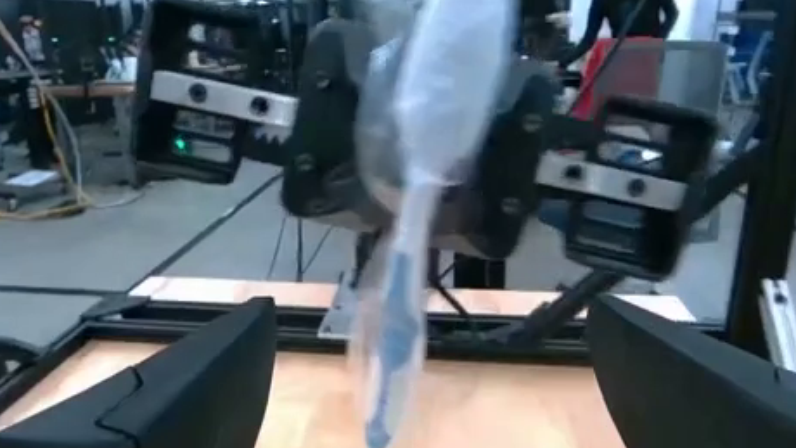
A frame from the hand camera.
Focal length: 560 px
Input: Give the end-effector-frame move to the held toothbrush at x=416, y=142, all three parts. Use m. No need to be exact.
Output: 0.00m left, then 0.03m up, then 0.01m forward
